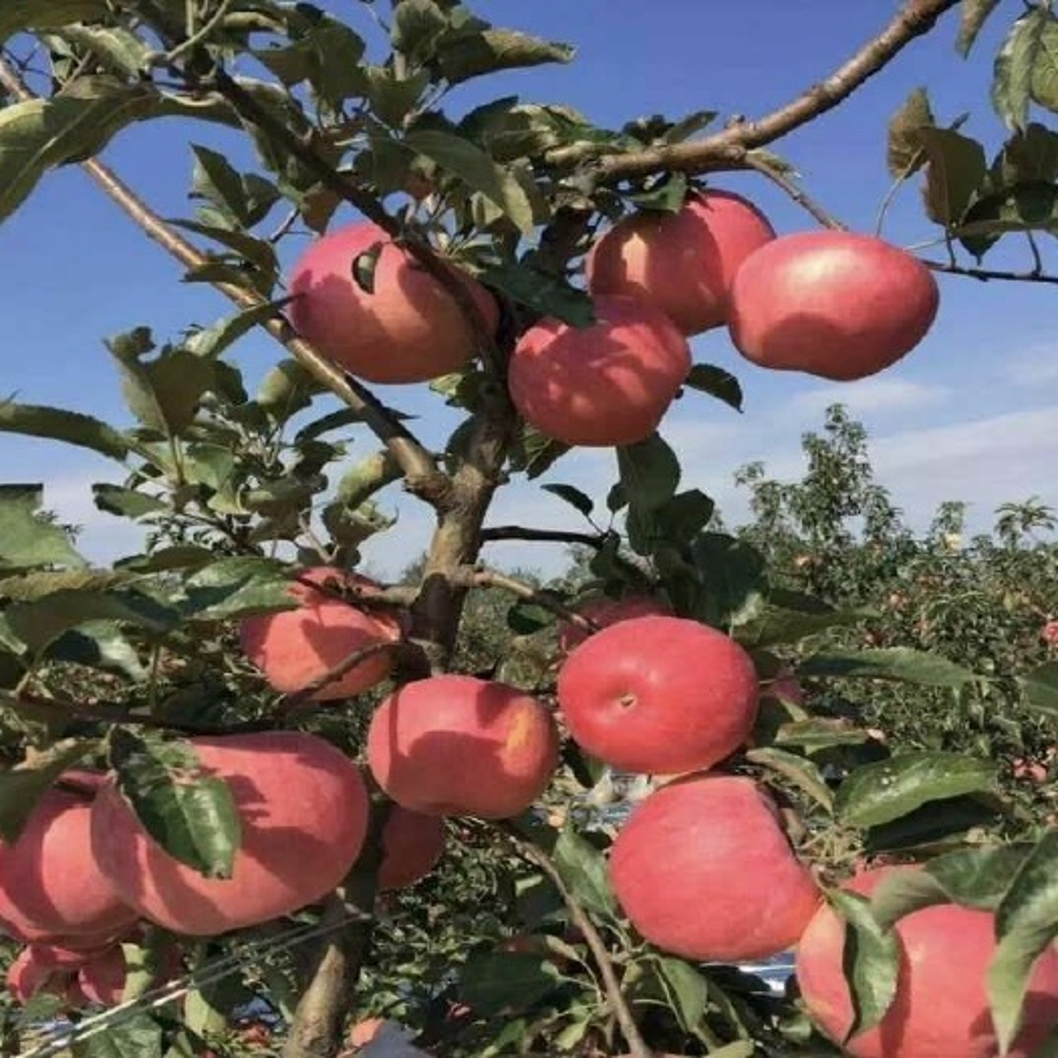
Query: Does the ripe red apple near column 275, row 835 measure less than 200 millimeters from side to side? (yes/no)
Result: Yes.
Query: Could you tell me the width of the small twig near column 341, row 672? Answer in a sentence.
Result: My estimate is 5 millimeters.
Query: Compute the depth of the ripe red apple near column 275, row 835 in camera coordinates. Answer in a sentence.
Result: The depth is 700 millimeters.
Query: If I drew a straight line from the ripe red apple near column 275, row 835 to the small twig near column 341, row 672, how long would it be? Tell me briefly.
Result: Roughly 72 millimeters in a straight line.
